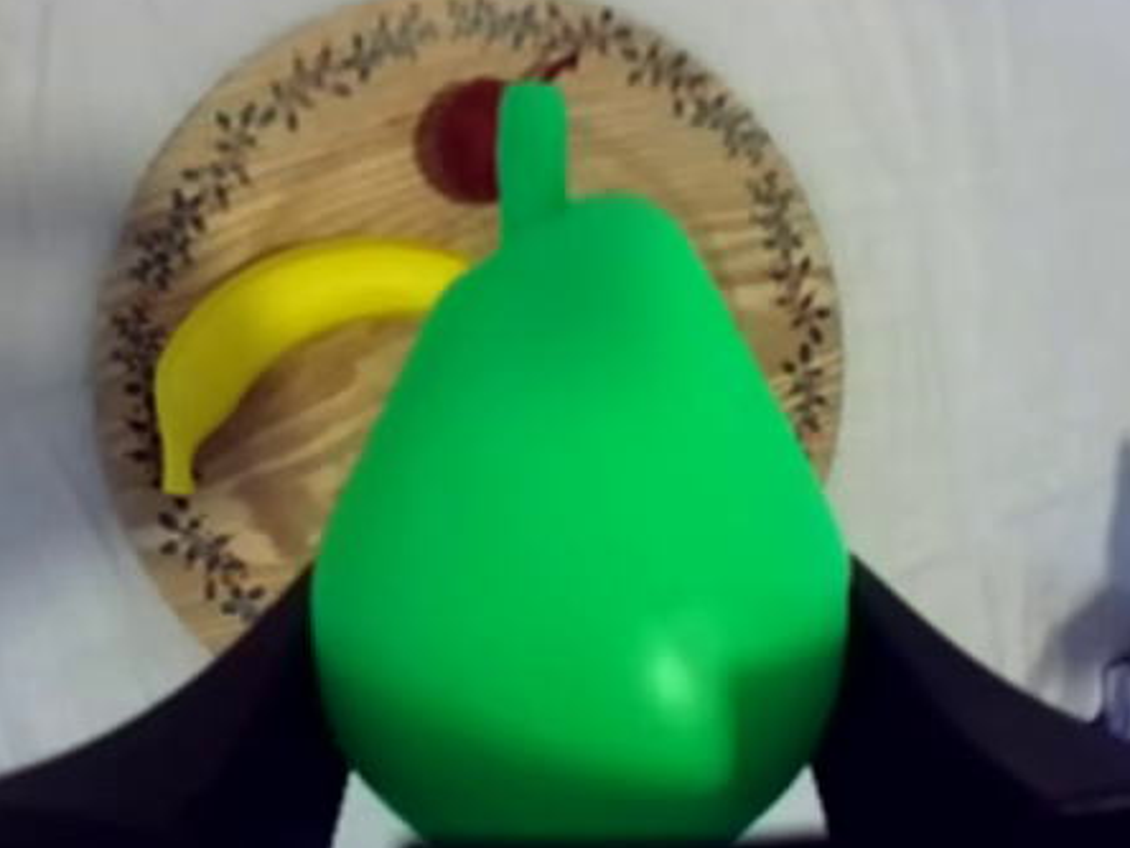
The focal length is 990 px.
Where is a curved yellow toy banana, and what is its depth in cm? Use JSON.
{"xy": [329, 283], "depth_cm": 35.7}
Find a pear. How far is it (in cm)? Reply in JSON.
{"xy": [578, 589], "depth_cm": 9.8}
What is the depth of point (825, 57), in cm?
45.6
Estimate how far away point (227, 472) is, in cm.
38.4
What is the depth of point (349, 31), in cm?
37.3
